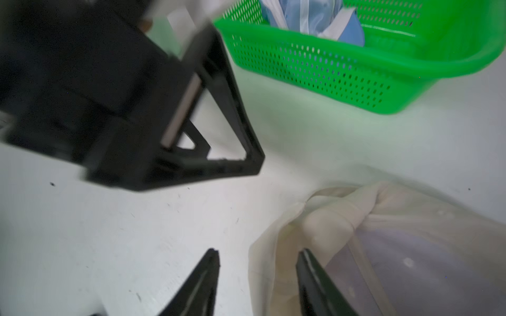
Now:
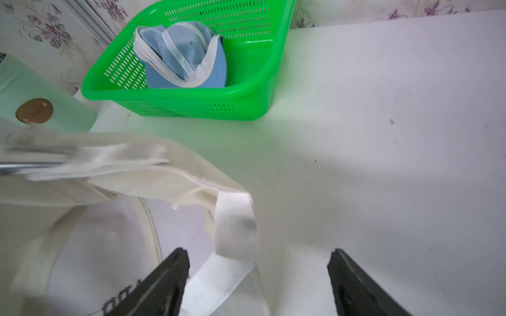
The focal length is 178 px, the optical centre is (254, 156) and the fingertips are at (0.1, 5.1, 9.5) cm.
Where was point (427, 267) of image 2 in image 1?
out of view
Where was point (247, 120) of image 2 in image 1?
[376, 112]
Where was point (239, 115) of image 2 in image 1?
[377, 103]
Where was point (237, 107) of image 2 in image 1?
[389, 92]
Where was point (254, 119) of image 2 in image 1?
[383, 114]
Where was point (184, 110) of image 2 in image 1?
[302, 72]
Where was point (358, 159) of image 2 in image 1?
out of view
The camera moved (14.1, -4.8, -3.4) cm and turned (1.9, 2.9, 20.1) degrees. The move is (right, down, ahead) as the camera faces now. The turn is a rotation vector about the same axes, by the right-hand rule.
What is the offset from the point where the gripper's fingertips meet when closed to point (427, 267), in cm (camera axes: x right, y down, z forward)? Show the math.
In image 1: out of view, so can't triangulate
Estimated depth ≈ 16.7 cm
Right of the camera ≈ 16.3 cm
Down from the camera ≈ 9.8 cm
From the fingertips = (right, down, depth) - fingertips = (16.3, 9.8, 16.7) - (0.1, 5.1, 9.5) = (16.2, 4.7, 7.2) cm
If I closed now, would that point be between the fingertips? no
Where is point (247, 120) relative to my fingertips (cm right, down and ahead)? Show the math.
In image 1: (376, 112)
Lens distortion: small
Without the rotation = (376, 112) rotated by (-1.9, -2.9, -20.1) degrees = (342, 83)
Disparity in x = 342 - 247 = 95 px
Pixels from centre = 342 - 254 = 88 px
Depth = (focal length · move right - pixels from centre · move ahead) / disparity = (178 · 14.1 - 88 · (-3.4)) / 95 = (2509.8 - (-299.2)) / 95 = 2809 / 95 = 29.6 cm
Right of the camera ≈ -1.2 cm
Down from the camera ≈ -5.7 cm
From the fingertips = (right, down, depth) - fingertips = (-1.2, -5.7, 29.6) - (0.1, 5.1, 9.5) = (-1.3, -10.8, 20.1) cm
If I closed now, would that point be between the fingertips? no
